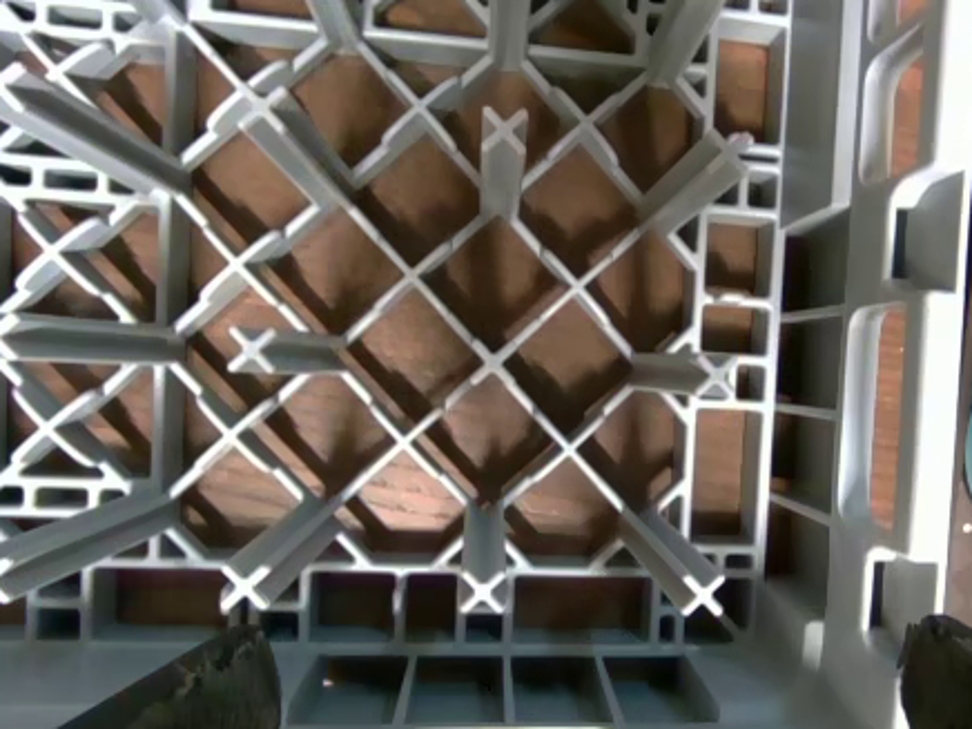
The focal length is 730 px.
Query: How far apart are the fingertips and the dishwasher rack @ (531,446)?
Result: 16.7 cm
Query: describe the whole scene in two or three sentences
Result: a grey plastic rack with a criss-cross base fills most of the view, with x-shaped pegs sticking up from it and walls with openings along the right side. a reddish-brown, wood-look surface shows through the gaps, with shadows from the lattice falling on it. dark gripper tips poke in at the bottom left and bottom right corners.
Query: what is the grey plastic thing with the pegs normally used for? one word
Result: holding
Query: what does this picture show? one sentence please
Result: a close-up from above of a grey plastic rack with a diagonal lattice base and upright pegs, sitting over a brown wood-look surface.
